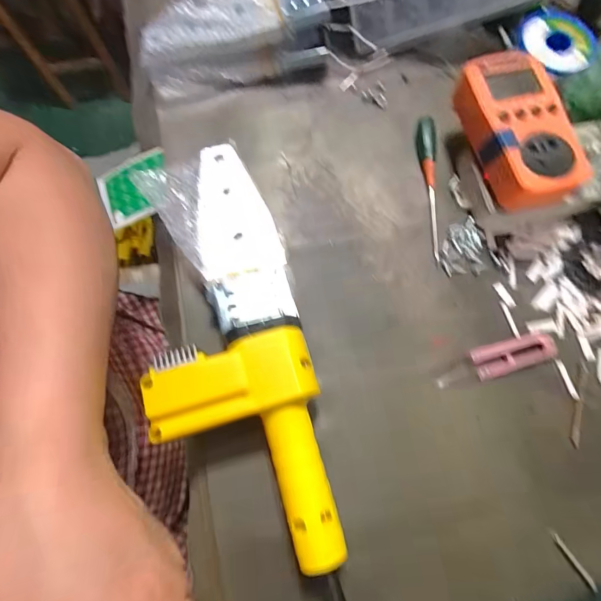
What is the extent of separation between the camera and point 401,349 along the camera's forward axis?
298mm

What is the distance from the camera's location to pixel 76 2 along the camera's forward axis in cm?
107.5

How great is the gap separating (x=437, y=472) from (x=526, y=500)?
70 millimetres

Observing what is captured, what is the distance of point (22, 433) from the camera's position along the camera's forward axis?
154 mm

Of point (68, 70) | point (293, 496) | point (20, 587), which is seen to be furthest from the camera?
point (68, 70)

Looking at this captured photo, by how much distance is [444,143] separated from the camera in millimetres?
346

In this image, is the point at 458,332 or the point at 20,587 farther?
the point at 458,332

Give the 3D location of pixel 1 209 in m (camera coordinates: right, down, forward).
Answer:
(-0.162, -0.049, 0.193)

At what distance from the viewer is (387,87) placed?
1.208ft

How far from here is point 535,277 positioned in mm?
314

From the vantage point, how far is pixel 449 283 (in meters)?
0.31

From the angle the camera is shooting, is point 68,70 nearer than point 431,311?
No

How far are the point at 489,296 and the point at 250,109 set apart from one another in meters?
0.28

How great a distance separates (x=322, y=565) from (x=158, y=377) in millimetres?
158

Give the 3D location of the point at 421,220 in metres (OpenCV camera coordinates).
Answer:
(0.111, -0.074, 0.328)

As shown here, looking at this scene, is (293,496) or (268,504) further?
(268,504)

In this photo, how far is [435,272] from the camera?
1.031 feet

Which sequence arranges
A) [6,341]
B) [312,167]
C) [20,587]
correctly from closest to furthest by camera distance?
[20,587] < [6,341] < [312,167]

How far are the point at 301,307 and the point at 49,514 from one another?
0.680ft

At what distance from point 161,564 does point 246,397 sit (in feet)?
0.34

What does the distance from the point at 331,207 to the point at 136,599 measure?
0.29 metres

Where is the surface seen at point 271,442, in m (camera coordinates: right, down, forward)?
(-0.020, 0.096, 0.241)

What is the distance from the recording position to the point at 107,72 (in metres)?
1.16
